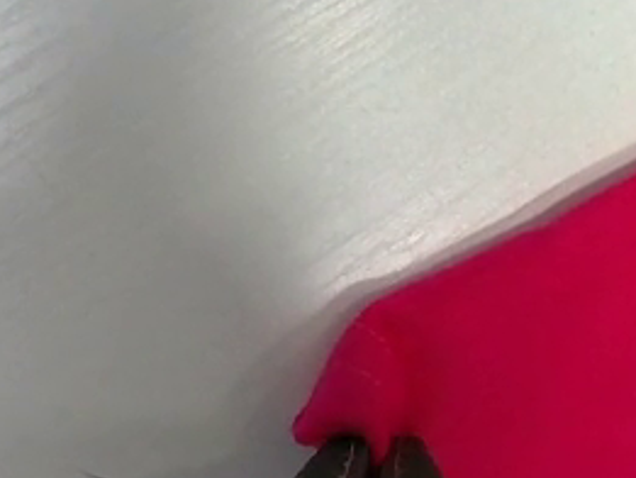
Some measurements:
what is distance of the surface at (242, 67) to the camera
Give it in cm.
13.5 centimetres

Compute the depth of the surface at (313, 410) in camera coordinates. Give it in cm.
14.5 centimetres

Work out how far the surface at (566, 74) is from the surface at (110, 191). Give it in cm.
6.8 centimetres

